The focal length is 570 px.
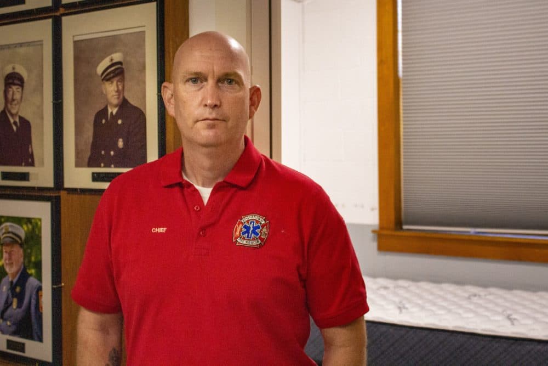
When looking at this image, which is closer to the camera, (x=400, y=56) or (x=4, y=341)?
(x=4, y=341)

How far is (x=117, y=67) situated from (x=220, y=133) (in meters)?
0.82

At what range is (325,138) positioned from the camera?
4.18 meters

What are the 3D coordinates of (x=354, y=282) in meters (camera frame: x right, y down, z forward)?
(0.18, 0.22, 1.28)

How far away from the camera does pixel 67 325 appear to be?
2.09m

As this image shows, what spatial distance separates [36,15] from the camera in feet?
6.74

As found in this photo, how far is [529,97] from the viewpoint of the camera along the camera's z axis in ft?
11.9

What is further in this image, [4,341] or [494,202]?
[494,202]

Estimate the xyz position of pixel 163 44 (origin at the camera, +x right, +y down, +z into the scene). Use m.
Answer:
(-0.36, -0.45, 1.85)

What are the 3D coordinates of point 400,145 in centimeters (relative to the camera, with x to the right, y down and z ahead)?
(88, -26, 399)

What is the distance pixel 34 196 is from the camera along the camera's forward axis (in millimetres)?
2102

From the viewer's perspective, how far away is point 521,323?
2742 mm

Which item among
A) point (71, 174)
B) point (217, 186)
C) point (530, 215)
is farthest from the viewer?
point (530, 215)

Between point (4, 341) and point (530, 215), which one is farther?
point (530, 215)

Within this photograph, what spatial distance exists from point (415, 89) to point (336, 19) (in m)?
0.75

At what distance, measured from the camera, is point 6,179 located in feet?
7.18

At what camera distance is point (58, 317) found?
6.89 feet

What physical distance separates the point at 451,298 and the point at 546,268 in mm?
701

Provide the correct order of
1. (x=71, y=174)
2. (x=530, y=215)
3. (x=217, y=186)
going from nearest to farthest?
1. (x=217, y=186)
2. (x=71, y=174)
3. (x=530, y=215)

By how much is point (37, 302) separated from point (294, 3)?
9.33ft

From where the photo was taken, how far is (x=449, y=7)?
383 cm

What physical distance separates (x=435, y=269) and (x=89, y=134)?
8.66ft

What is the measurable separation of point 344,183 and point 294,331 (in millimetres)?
2924
